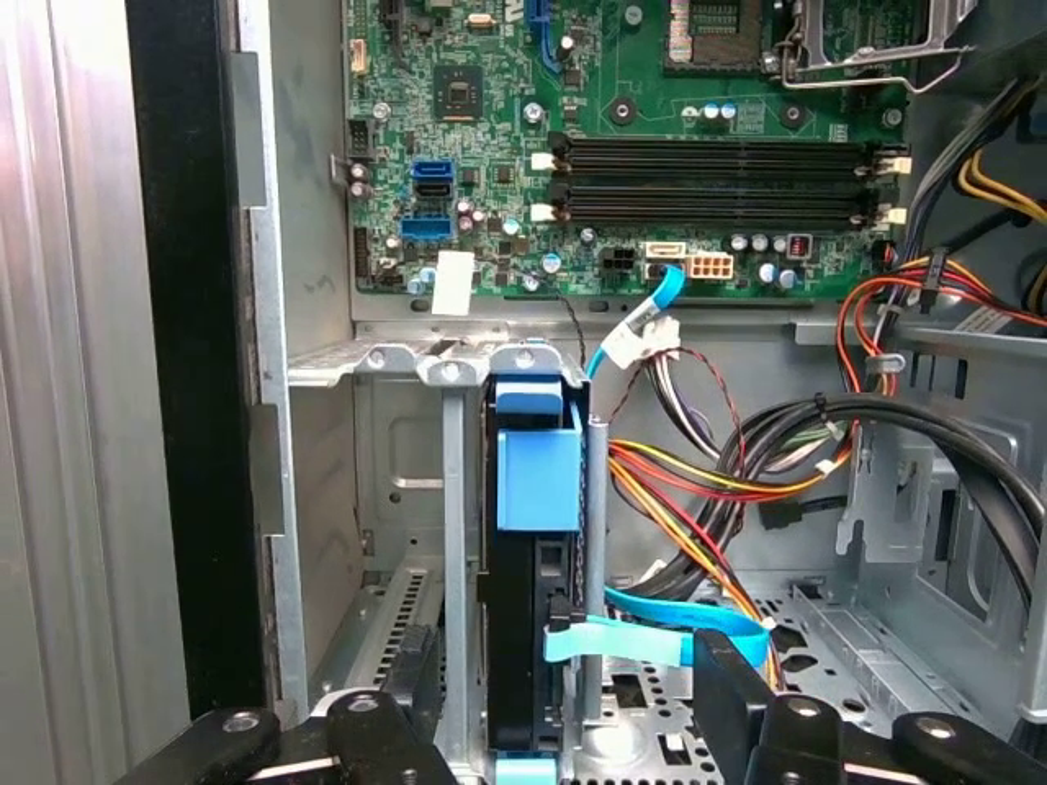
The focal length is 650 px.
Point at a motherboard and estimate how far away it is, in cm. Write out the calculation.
Location: (586, 146)
Edges: (347, 150), (903, 150)
Span in pixels = 903 - 347 = 556 px
True span ~ 23.7 cm
Distance from the camera = focal length * true span / span in pixels = 650 * 23.7 / 556 = 27.7 cm
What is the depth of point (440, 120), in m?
0.279
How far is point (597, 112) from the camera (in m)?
0.280
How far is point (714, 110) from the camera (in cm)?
27.4
